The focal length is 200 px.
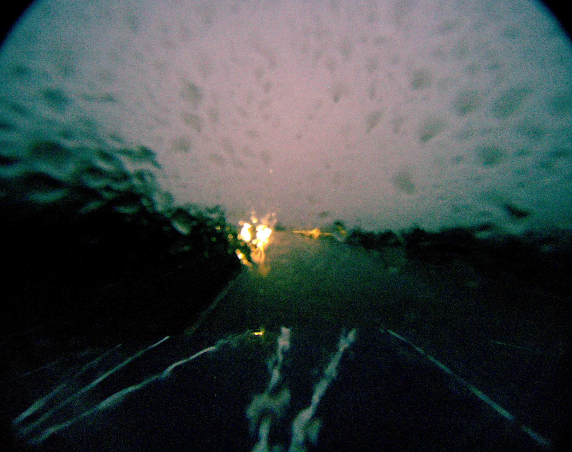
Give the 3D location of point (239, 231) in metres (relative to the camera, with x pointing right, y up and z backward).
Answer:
(-18.48, -1.18, -78.79)

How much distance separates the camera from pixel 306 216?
282 cm

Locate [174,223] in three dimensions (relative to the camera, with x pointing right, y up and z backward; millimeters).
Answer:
(-8146, 316, -14508)

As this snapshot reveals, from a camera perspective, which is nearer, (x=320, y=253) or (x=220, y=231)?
(x=320, y=253)

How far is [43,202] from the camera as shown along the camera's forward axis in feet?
18.5

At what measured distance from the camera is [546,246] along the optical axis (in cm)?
4125

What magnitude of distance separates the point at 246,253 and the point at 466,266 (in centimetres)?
2516

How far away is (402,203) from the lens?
247 centimetres

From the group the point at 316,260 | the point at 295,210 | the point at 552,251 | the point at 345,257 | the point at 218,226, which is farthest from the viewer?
the point at 552,251

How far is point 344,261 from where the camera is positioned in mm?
9014

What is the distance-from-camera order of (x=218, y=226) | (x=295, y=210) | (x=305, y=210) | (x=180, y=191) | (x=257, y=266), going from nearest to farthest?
(x=305, y=210), (x=295, y=210), (x=257, y=266), (x=180, y=191), (x=218, y=226)

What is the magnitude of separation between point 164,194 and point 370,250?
12.0m

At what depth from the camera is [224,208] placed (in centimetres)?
3165

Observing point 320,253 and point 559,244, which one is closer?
point 320,253

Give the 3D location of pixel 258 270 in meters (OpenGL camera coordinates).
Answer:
(-1.09, -1.60, -7.61)

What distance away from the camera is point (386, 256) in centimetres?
992

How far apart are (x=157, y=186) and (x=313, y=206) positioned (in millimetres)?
8332

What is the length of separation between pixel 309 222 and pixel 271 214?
0.75 metres

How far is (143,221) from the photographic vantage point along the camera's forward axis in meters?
7.38

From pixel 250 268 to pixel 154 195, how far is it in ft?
15.8

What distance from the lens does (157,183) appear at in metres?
9.80

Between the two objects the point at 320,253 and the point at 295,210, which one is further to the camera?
the point at 320,253

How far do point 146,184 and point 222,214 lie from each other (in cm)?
2365
